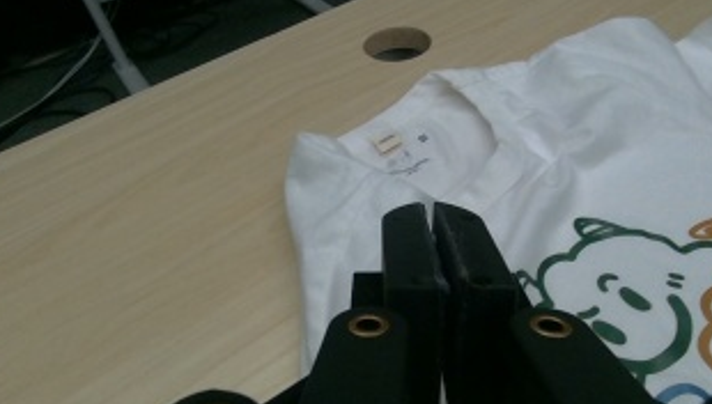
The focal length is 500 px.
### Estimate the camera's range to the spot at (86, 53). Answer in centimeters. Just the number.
185.6

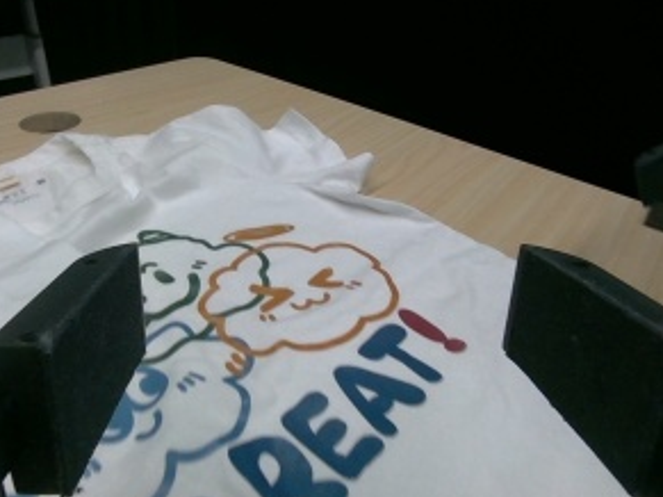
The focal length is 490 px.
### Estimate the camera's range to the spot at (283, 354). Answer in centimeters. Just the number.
22.2

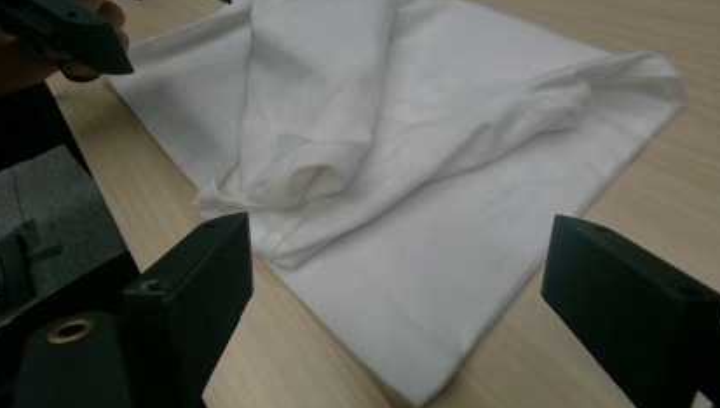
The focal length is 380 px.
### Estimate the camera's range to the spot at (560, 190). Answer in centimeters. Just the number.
16.8

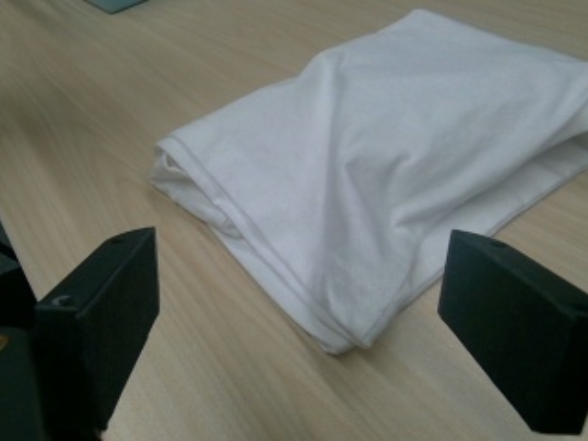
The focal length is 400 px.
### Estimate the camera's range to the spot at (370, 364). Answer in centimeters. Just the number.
15.9

